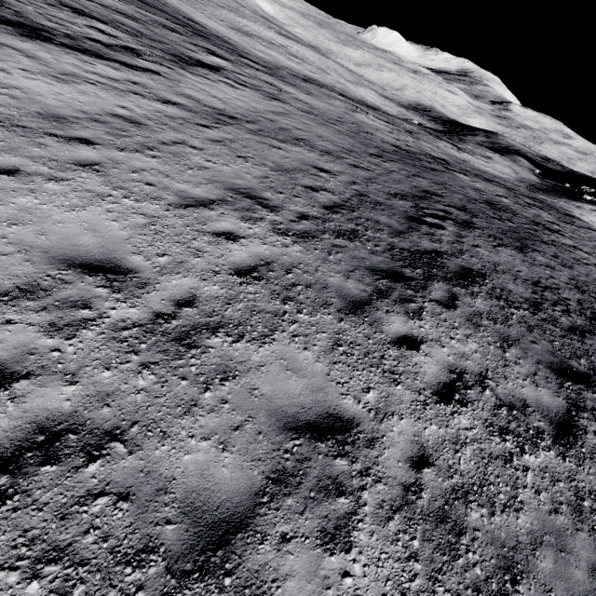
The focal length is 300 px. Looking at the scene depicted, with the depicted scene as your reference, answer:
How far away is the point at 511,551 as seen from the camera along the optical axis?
3.62m

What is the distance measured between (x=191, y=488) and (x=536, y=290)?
10409 mm

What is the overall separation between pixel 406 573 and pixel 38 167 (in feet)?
27.9

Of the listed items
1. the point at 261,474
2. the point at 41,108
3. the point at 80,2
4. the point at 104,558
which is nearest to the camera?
the point at 104,558

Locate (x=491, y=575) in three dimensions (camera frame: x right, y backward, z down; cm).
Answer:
(220, -340, 316)

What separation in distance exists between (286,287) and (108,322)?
291 centimetres

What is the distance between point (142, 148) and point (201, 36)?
18312 mm

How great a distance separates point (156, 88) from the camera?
10.5m

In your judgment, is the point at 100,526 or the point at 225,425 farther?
the point at 225,425

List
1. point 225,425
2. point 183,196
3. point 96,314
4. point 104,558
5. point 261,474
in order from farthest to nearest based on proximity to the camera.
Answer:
point 183,196
point 96,314
point 225,425
point 261,474
point 104,558

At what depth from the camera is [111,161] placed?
655cm

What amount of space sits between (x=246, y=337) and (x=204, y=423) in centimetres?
140

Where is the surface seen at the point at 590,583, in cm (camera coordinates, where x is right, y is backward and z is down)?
(354, -360, 345)

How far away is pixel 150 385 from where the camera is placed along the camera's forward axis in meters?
3.73

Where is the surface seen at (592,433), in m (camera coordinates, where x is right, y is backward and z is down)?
(5.22, -5.27, 2.40)

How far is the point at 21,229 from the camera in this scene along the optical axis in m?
4.61

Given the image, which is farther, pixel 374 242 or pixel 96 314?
pixel 374 242

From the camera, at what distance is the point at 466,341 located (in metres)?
5.99

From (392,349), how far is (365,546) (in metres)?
2.88

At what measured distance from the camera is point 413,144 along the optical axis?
21.2 meters

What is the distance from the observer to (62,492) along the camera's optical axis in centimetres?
281

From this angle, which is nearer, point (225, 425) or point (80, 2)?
point (225, 425)

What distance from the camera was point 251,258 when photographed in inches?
235
